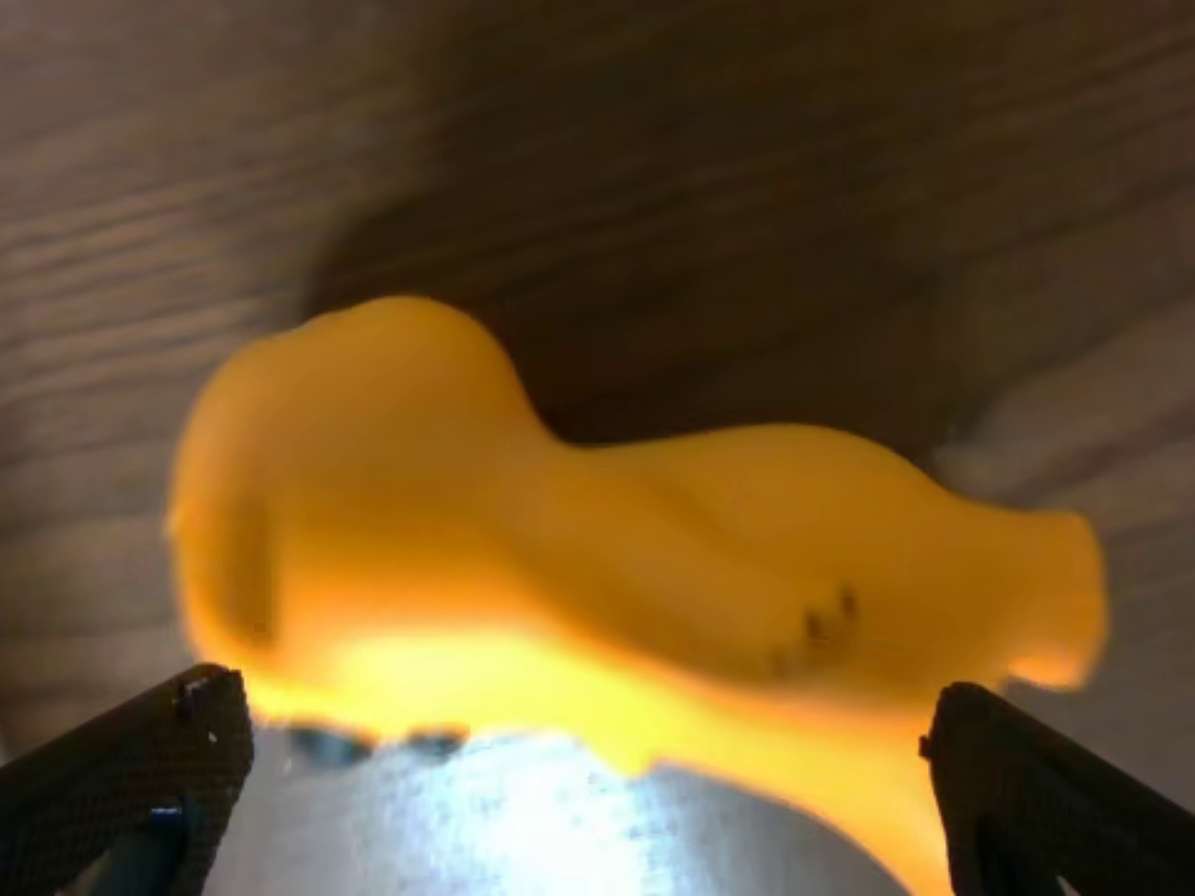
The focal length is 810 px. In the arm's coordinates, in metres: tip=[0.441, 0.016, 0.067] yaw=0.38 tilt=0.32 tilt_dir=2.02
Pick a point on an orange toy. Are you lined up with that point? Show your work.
Orange toy: pixel (444, 613)
Spot straight below the gripper: (592, 574)
Error right in the image ≈ -0.021 m
Error up in the image ≈ 0.007 m (as if seen from straight overhead; perspective puts the point's pixel below the landing spot)
Image right, in the arm's axes = (cos(yaw), sin(yaw)) = (cos(0.38), sin(0.38)) = (0.929, 0.371)
Image up, in the arm's axes = (-sin(yaw), cos(yaw)) = (-0.371, 0.929)
Move = error right × image right + error up × image up = -0.021 × (0.929, 0.371) + 0.007 × (-0.371, 0.929) = (-0.022, -0.001) m
New position = tip + move = (0.441, 0.016) + (-0.022, -0.001) = (0.419, 0.015) m
Length of the move = √((-0.022)² + (-0.001)²) = 0.022 m
Lined up (within 0.02 m)? 0.022 ≥ 0.02, so no
